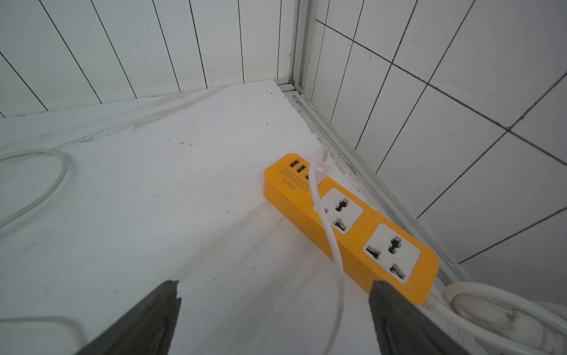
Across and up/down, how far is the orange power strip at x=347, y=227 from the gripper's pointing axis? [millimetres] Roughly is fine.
Right 59 millimetres and down 22 millimetres

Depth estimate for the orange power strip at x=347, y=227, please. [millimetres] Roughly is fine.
167 millimetres

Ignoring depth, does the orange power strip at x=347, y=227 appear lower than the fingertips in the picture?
No

